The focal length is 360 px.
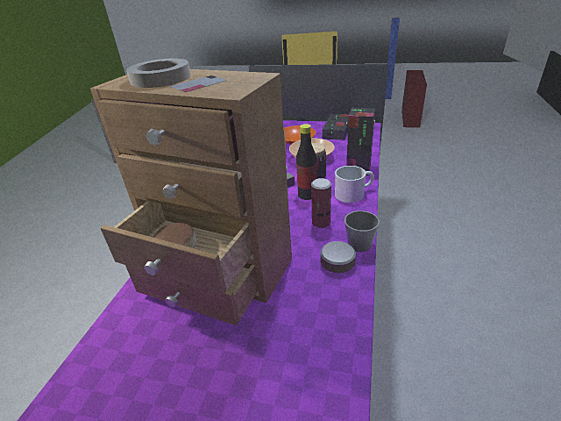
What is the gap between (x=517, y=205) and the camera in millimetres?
2201

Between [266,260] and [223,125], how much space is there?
0.310 m

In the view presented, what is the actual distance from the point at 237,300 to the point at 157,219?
0.280 m

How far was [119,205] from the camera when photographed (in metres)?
2.504

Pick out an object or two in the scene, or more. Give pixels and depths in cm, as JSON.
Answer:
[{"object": "box", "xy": [360, 137], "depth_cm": 116.1}, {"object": "card", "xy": [198, 83], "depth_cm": 63.5}, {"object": "mug", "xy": [351, 187], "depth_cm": 107.4}, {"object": "cup", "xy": [361, 223], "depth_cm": 94.6}]

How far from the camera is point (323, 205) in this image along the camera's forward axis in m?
0.964

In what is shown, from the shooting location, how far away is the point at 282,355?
2.279 ft

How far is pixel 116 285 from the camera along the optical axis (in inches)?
73.55

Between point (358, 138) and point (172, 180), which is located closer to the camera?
point (172, 180)

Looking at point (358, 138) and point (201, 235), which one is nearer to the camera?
point (201, 235)

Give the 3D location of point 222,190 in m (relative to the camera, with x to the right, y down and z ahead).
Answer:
(-0.105, -0.035, 0.649)

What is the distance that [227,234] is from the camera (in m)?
0.804

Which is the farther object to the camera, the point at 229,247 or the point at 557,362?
the point at 557,362

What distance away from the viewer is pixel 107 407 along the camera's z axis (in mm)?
635

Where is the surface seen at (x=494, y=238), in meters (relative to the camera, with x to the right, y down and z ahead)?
(1.169, 0.151, 1.974)

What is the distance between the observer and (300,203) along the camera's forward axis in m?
1.118

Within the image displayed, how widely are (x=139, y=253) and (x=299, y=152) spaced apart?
549 mm

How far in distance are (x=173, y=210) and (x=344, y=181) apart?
1.647 ft
